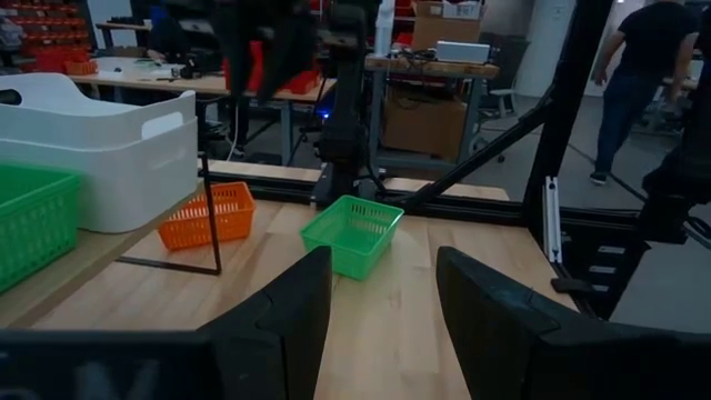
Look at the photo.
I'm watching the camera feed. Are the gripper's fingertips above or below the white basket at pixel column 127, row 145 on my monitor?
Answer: below
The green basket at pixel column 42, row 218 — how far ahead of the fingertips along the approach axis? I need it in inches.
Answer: 5.7
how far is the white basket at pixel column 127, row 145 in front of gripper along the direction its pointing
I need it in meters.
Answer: 0.210
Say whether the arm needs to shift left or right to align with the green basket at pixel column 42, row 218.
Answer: left
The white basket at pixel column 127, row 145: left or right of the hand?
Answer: left
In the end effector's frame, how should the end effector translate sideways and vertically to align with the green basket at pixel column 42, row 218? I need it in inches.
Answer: left by 9.6; down by 1.7
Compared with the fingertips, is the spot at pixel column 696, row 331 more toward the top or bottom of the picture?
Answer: bottom
